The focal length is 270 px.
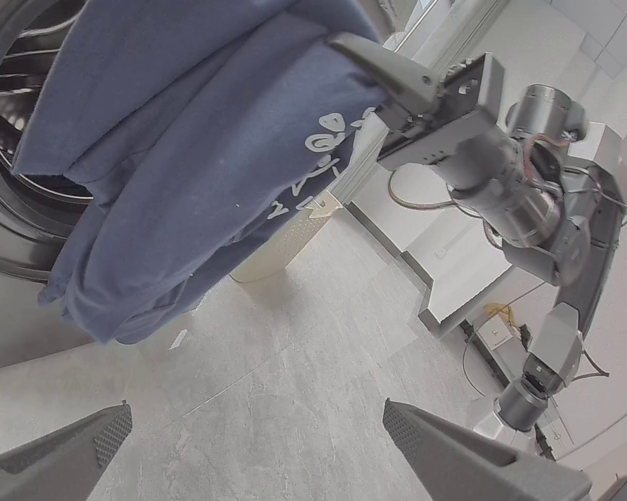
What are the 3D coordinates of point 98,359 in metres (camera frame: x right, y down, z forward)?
(-0.422, 0.219, 0.403)

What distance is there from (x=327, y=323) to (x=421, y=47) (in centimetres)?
192.1

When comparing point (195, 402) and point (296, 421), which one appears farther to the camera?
point (296, 421)

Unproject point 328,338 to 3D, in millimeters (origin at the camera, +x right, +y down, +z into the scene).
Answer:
(64, 330, 998)

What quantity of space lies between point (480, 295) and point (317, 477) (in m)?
1.599

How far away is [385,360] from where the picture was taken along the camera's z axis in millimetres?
1162

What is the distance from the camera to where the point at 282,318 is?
0.900 m

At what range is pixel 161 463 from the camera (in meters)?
0.351

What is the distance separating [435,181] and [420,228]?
44.8cm

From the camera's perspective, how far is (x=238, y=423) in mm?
524

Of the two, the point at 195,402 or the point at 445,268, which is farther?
the point at 445,268

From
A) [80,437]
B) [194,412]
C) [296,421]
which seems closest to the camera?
[80,437]

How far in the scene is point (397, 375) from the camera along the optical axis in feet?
3.741

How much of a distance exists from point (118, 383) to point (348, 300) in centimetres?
107.4

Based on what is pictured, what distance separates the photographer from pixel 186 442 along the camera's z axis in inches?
16.31

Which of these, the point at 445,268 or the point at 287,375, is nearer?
the point at 287,375

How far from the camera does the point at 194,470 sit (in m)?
0.383

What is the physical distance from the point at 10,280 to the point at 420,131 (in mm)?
438

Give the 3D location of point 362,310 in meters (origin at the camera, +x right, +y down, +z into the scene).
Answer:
(0.248, 0.298, 1.348)

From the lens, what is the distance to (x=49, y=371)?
1.022ft

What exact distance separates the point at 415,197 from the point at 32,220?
260.6 centimetres

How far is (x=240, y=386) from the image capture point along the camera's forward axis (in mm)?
600

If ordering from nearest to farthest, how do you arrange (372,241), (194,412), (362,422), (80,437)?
(80,437)
(194,412)
(362,422)
(372,241)
